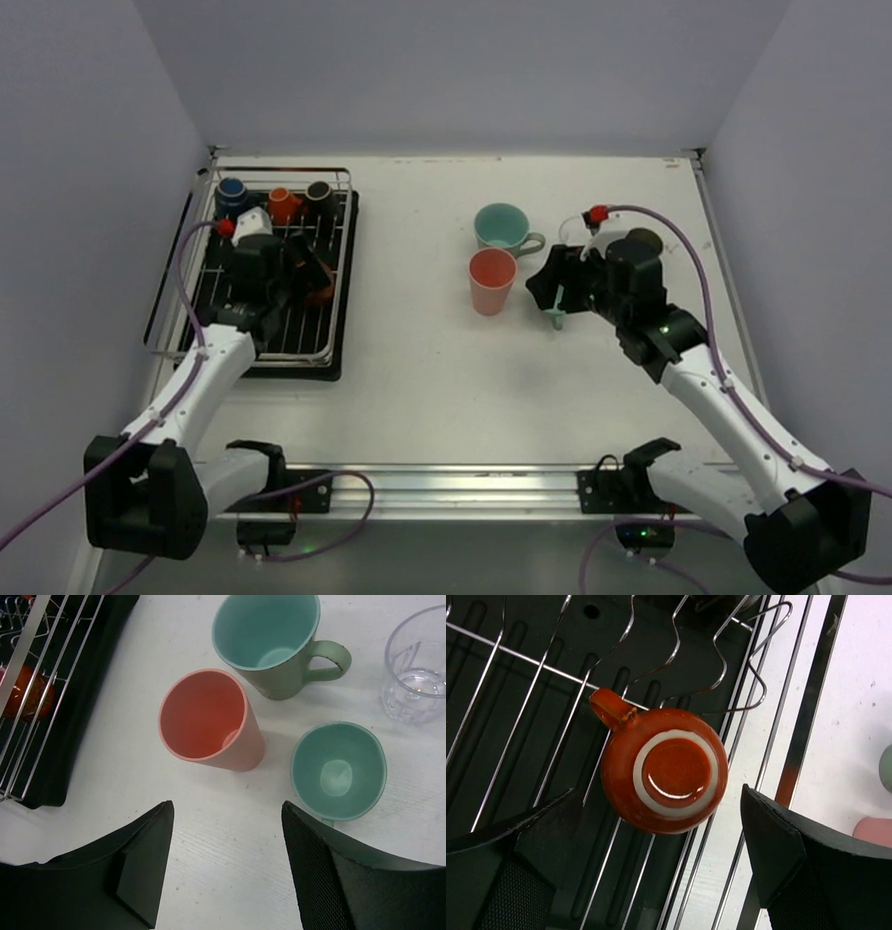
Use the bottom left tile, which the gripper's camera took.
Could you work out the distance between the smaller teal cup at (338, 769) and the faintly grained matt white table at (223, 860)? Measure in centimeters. 17.6 centimeters.
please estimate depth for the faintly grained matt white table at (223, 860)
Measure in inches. 13.4 inches.
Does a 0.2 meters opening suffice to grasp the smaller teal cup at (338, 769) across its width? Yep.
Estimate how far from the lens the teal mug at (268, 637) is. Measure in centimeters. 33.6 centimeters.
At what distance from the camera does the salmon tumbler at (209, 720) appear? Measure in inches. 12.6 inches.
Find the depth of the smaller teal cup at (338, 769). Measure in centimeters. 30.9 centimeters.
